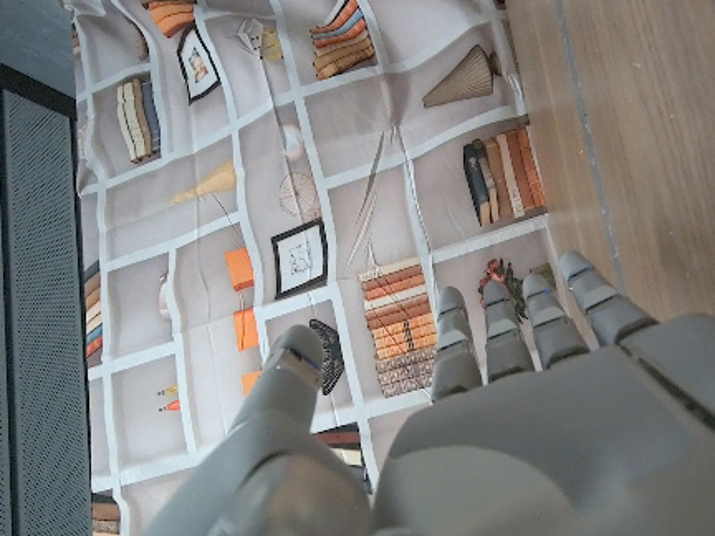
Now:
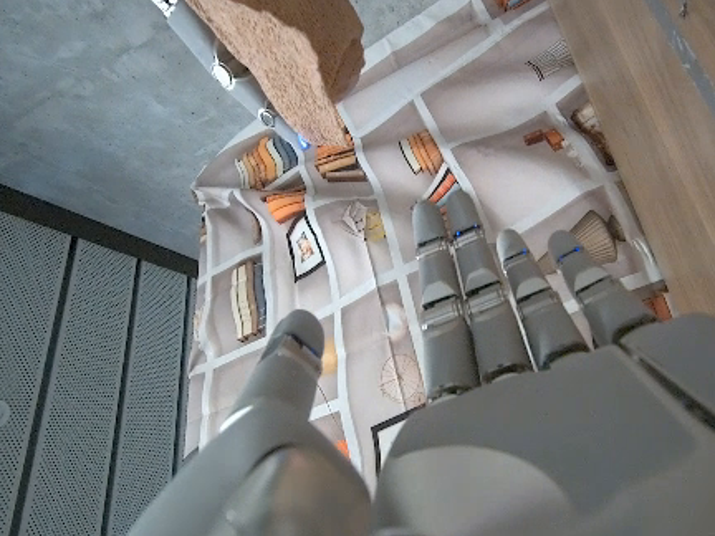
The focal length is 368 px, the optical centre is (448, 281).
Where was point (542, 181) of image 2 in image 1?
[437, 12]
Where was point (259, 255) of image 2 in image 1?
[146, 73]
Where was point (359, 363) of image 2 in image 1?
[258, 180]
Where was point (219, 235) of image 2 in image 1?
[96, 47]
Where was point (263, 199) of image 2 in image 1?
[145, 5]
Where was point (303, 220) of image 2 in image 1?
[194, 34]
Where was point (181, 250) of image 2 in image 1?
[53, 84]
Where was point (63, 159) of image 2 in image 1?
out of view
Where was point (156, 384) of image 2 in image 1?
[47, 231]
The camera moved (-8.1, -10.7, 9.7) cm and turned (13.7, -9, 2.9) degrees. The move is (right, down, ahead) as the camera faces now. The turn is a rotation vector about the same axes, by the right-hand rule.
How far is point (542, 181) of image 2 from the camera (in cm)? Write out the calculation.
Match in image 1: (437, 12)
Lens distortion: small, but non-square pixels can throw off triangulation
Depth by eye ≈ 58.8 cm
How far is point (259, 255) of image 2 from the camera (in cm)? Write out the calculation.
Match in image 1: (146, 73)
Lens distortion: small, but non-square pixels can throw off triangulation
Depth by eye ≈ 78.5 cm
